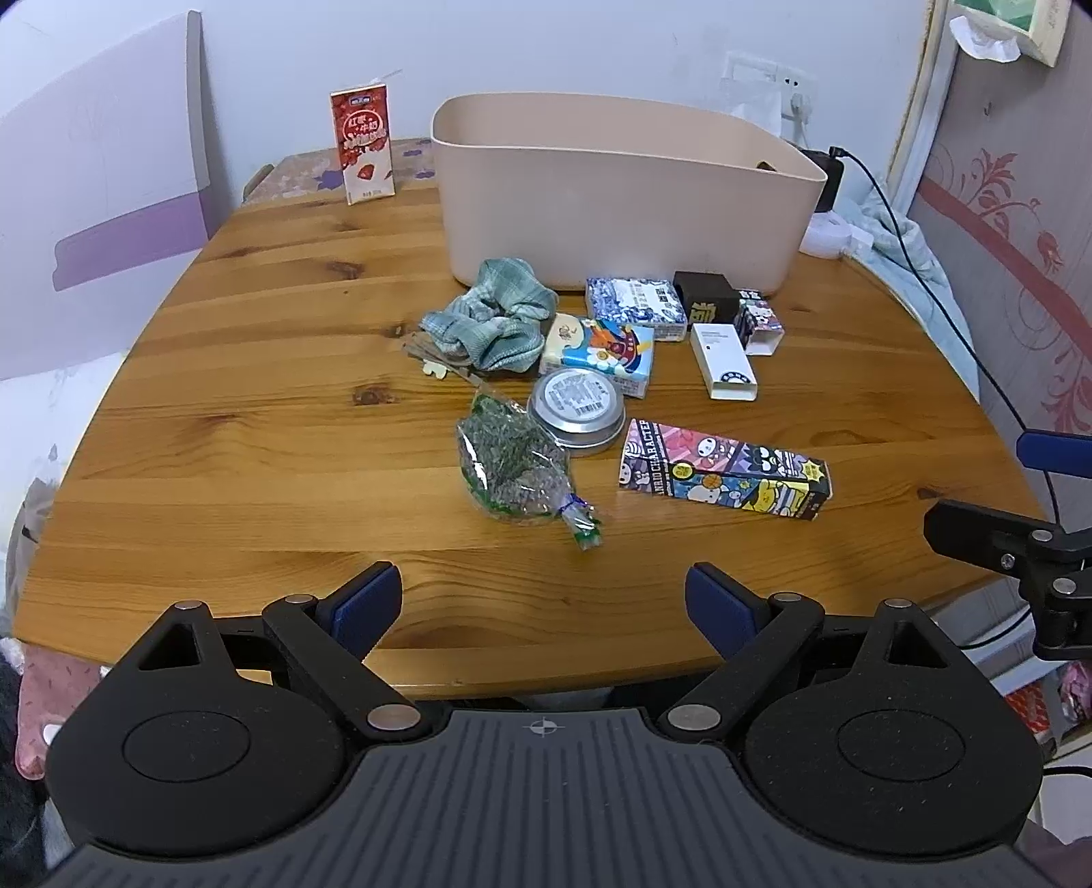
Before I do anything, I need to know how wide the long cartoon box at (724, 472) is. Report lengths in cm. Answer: I'd estimate 3.5 cm.
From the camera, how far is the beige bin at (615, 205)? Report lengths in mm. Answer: It's roughly 294 mm from the lens.
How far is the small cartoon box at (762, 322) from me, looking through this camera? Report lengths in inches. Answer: 12.6 in, roughly.
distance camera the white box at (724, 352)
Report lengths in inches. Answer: Its depth is about 12.2 in.
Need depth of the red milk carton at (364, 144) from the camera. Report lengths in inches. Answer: Somewhere near 16.8 in.
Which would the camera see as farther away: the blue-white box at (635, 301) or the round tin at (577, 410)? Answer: Looks like the blue-white box.
